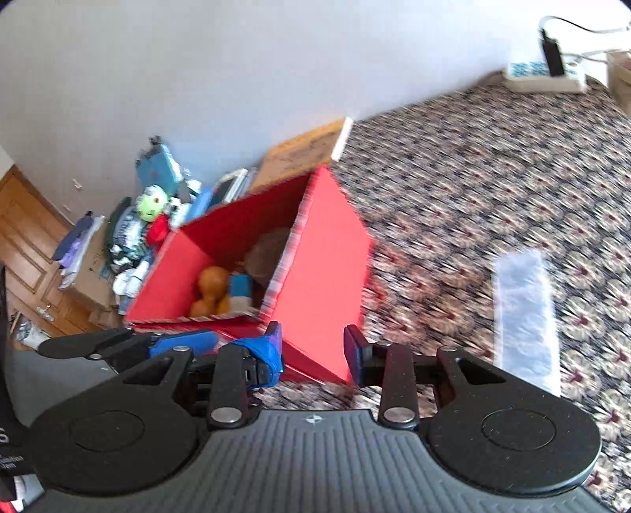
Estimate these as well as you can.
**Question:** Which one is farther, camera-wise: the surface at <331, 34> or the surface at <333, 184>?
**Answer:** the surface at <331, 34>

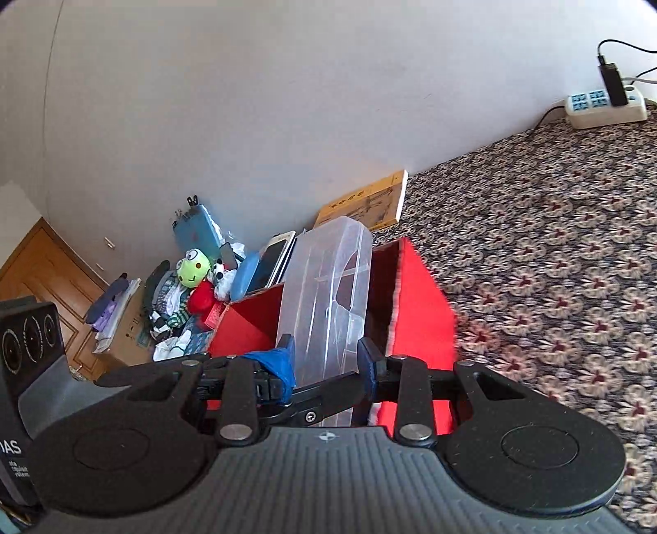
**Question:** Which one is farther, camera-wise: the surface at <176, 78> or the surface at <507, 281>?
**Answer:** the surface at <176, 78>

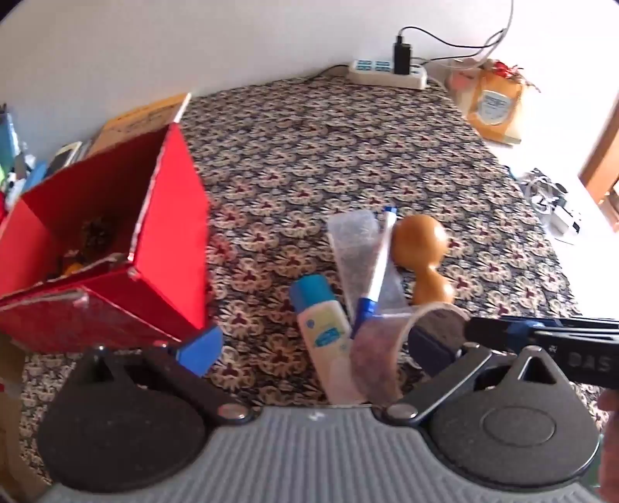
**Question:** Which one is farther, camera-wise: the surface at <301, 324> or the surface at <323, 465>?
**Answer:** the surface at <301, 324>

